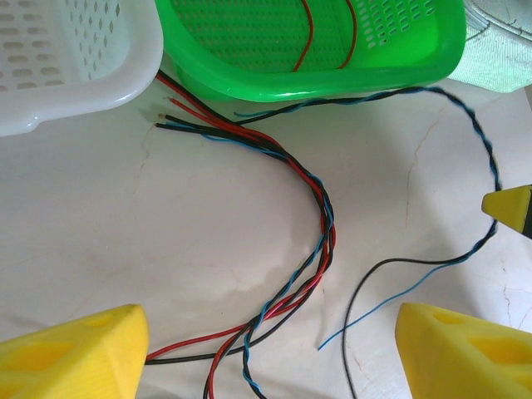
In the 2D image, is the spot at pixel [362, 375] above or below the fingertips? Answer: Below.
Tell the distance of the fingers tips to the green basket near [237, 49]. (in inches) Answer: About 10.1 in.
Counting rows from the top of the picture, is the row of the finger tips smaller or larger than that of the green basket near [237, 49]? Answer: Larger.
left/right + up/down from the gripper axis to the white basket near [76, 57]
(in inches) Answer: 5.2 in to the left; 2.5 in up.
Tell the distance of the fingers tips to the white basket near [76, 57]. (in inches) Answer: About 8.8 in.
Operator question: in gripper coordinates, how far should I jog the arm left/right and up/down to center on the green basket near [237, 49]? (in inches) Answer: 1.1 in to the left; 2.6 in up.
